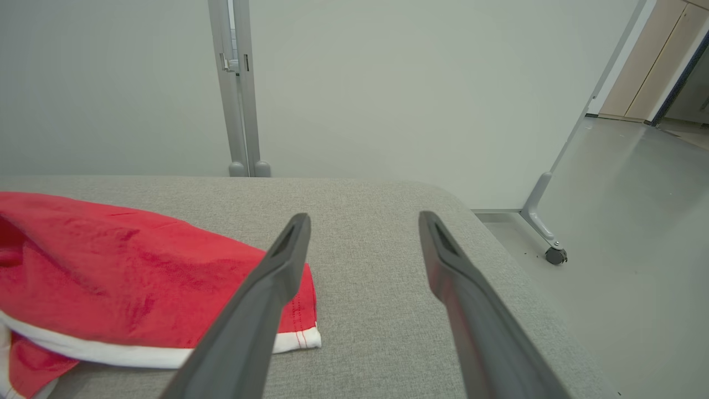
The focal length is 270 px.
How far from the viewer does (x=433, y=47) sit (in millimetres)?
617

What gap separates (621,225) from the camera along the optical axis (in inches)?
47.23

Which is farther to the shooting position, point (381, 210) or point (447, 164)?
point (447, 164)

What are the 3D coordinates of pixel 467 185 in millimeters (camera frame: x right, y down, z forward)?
(354, -37, 854)

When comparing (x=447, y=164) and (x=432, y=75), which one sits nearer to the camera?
(x=432, y=75)

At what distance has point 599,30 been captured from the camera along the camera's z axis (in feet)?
2.125

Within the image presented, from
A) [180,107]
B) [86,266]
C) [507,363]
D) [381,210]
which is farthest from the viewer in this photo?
[180,107]

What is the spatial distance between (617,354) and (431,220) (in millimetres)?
950

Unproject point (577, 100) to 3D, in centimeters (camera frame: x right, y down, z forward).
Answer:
(62.7, -27.3, 74.9)

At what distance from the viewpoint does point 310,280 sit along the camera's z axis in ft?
0.861

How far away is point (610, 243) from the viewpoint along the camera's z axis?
3.521ft

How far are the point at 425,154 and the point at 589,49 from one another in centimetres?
48.6

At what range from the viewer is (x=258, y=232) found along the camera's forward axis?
1.015 ft

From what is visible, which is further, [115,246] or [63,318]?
[115,246]

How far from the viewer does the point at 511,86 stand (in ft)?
2.288

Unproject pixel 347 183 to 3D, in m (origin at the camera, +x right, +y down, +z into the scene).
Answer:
(-0.012, -0.021, 0.436)

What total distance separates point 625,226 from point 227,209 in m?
1.638

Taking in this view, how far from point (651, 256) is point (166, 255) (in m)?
1.559

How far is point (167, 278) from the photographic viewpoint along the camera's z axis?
0.767 feet

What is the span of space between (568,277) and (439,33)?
33.93 inches

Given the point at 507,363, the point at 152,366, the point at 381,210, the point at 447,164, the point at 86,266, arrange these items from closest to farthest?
1. the point at 507,363
2. the point at 152,366
3. the point at 86,266
4. the point at 381,210
5. the point at 447,164

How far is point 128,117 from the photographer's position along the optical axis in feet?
1.909

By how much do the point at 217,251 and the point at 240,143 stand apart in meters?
0.463
